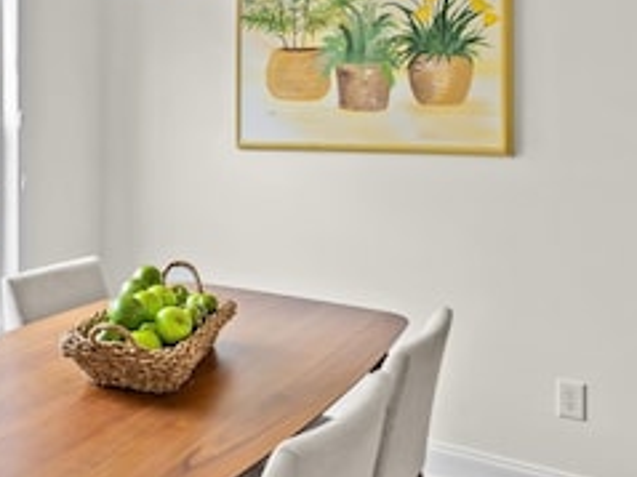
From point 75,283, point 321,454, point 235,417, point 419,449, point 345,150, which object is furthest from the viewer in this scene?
point 345,150

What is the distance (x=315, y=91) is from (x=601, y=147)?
98 cm

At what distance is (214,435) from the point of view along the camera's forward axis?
1.56 meters

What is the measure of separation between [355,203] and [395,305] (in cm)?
39

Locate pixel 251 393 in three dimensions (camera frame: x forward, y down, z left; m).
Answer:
(1.80, 0.32, 0.15)

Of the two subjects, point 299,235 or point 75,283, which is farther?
point 299,235

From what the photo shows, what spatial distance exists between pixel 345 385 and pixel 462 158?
133cm

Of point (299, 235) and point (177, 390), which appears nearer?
point (177, 390)

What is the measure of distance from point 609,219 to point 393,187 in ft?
2.26

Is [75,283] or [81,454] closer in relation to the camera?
[81,454]

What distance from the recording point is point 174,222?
3508 mm

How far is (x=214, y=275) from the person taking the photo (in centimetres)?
347

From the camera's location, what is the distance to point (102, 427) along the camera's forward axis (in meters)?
1.55

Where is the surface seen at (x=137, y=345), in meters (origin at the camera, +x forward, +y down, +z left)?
(1.70, 0.22, 0.38)

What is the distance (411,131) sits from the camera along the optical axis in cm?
303

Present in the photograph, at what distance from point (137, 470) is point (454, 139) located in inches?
75.2

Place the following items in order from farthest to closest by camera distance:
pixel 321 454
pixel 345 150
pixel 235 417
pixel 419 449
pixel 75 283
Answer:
pixel 345 150
pixel 75 283
pixel 419 449
pixel 235 417
pixel 321 454

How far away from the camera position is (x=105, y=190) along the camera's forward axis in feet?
11.9

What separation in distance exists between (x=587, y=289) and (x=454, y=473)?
81cm

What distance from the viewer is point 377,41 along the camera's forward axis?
9.97ft

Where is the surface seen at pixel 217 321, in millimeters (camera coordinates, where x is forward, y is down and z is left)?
(1910, 188, 242)

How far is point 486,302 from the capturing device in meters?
3.05

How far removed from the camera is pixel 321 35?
3.12 metres
